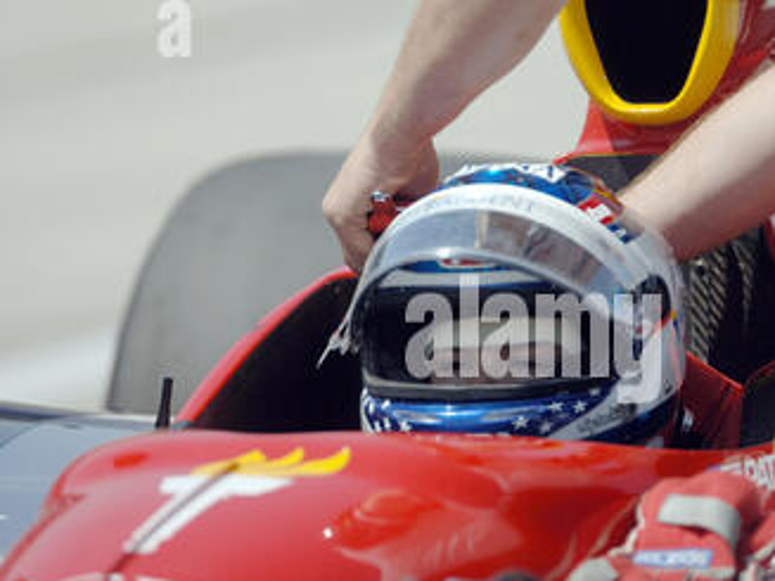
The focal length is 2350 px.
need width of the racing helmet
In m, please. approx. 0.23 m
